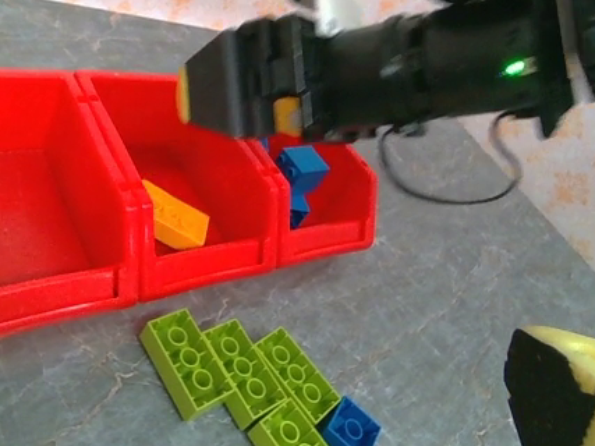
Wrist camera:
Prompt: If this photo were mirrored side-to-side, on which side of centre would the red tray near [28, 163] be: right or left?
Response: right

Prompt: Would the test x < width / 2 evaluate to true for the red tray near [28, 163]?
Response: yes

